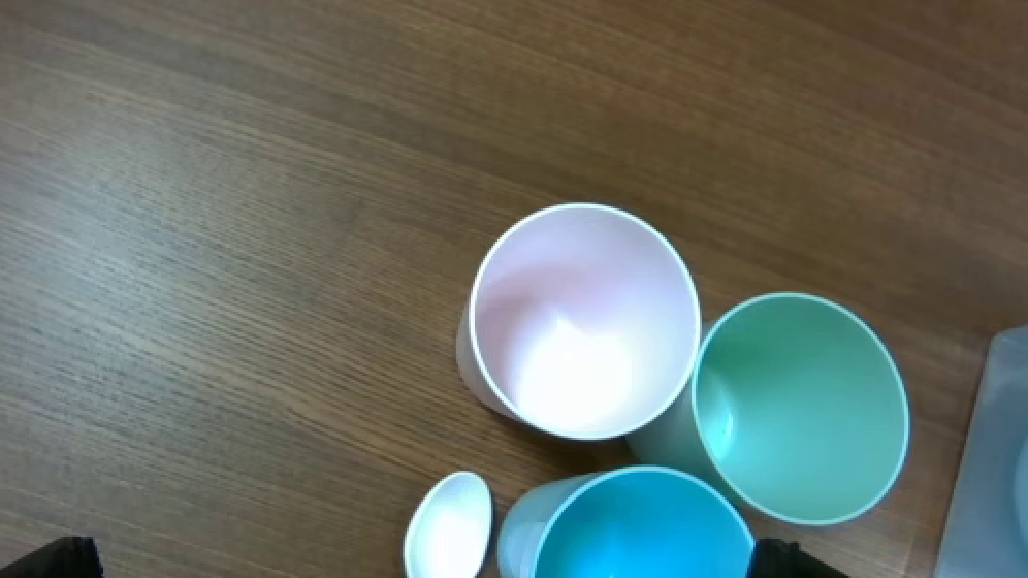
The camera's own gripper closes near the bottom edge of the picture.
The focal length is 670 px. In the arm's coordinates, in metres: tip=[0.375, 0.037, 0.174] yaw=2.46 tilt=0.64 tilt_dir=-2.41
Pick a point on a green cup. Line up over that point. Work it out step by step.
Green cup: at (785, 426)
Spot straight below the gripper: (371, 495)
Offset right in the picture ≈ 0.162 m
Offset up in the picture ≈ 0.029 m
Picture right, in the arm's axes = (cos(yaw), sin(yaw)) = (cos(2.46), sin(2.46)) = (-0.777, 0.630)
Picture up, in the arm's axes = (-sin(yaw), cos(yaw)) = (-0.630, -0.777)
Move = offset right × picture right + offset up × picture up = 0.162 × (-0.777, 0.630) + 0.029 × (-0.630, -0.777) = (-0.144, 0.080) m
Goal = tip + move = (0.375, 0.037) + (-0.144, 0.080) = (0.231, 0.117) m
Distance to move = √((-0.144)² + 0.080²) = 0.165 m
Lined up already (within 0.02 m)? 0.165 ≥ 0.02, so no
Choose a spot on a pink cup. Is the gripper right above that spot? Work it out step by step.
Pink cup: at (579, 331)
Spot straight below the gripper: (371, 495)
Offset right in the picture ≈ 0.088 m
Offset up in the picture ≈ 0.070 m
Picture right, in the arm's axes = (cos(yaw), sin(yaw)) = (cos(2.46), sin(2.46)) = (-0.777, 0.630)
Picture up, in the arm's axes = (-sin(yaw), cos(yaw)) = (-0.630, -0.777)
Move = offset right × picture right + offset up × picture up = 0.088 × (-0.777, 0.630) + 0.070 × (-0.630, -0.777) = (-0.112, 0.001) m
Goal = tip + move = (0.375, 0.037) + (-0.112, 0.001) = (0.263, 0.038) m
Distance to move = √((-0.112)² + 0.001²) = 0.112 m
Lined up (within 0.02 m)? 0.112 ≥ 0.02, so no
